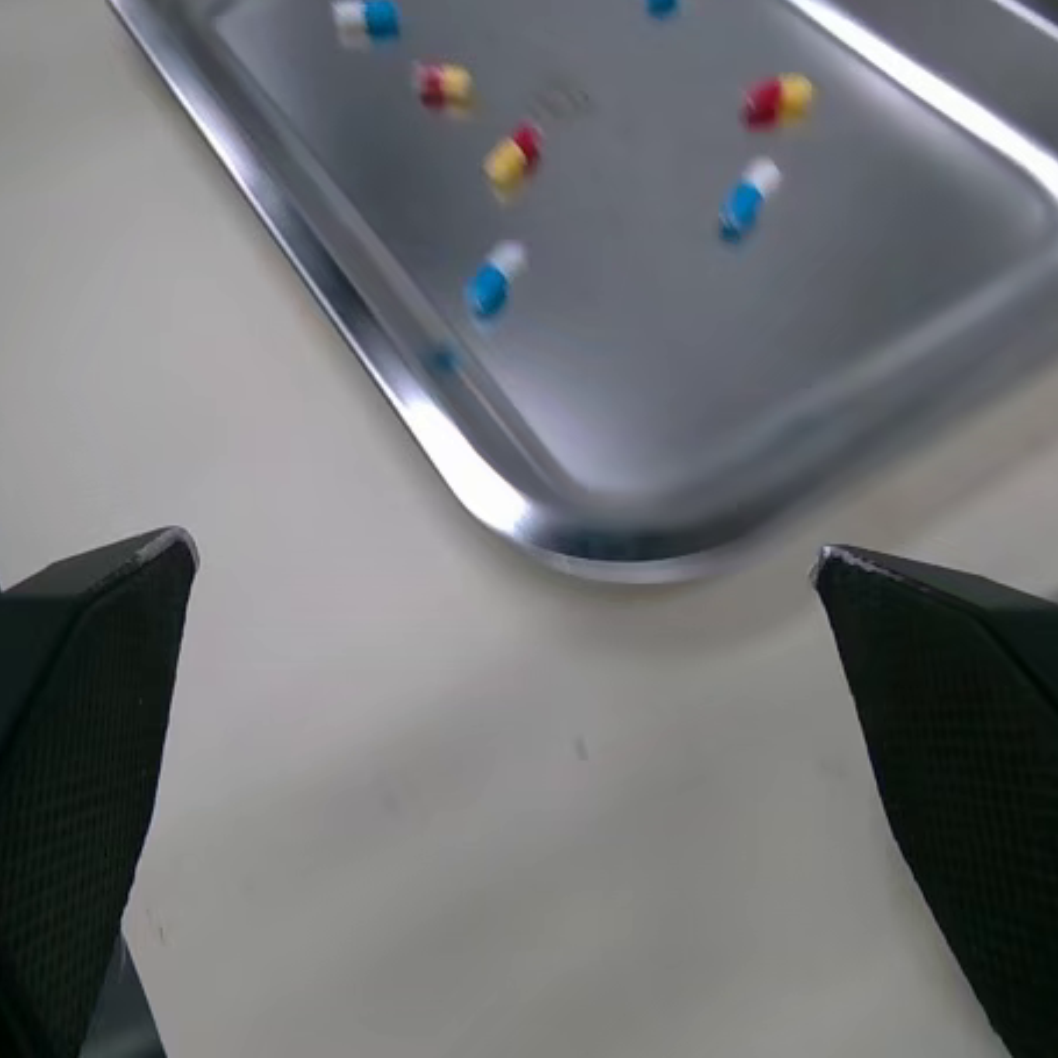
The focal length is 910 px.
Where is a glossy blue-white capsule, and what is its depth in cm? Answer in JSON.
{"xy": [761, 175], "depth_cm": 24.2}
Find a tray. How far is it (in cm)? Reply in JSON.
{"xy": [675, 382], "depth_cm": 22.5}
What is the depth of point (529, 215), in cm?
25.7
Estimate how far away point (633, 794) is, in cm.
18.3
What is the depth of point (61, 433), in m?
0.250
